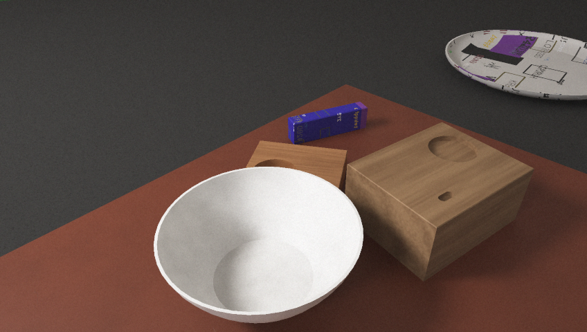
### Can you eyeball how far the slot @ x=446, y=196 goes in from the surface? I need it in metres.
0.003

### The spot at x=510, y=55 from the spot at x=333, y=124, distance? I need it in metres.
0.299

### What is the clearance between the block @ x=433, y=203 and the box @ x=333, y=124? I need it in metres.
0.081

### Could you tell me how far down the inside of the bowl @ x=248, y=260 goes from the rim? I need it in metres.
0.041

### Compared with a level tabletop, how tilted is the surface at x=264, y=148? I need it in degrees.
0

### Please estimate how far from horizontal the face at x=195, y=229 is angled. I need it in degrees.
57

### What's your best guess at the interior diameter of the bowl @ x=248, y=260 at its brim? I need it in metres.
0.111

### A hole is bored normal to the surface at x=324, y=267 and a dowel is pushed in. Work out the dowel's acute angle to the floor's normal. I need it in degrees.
53

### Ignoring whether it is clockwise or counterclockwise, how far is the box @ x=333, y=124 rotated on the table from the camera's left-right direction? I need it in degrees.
23

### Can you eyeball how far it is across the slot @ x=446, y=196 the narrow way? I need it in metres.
0.005

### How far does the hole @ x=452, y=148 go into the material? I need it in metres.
0.004

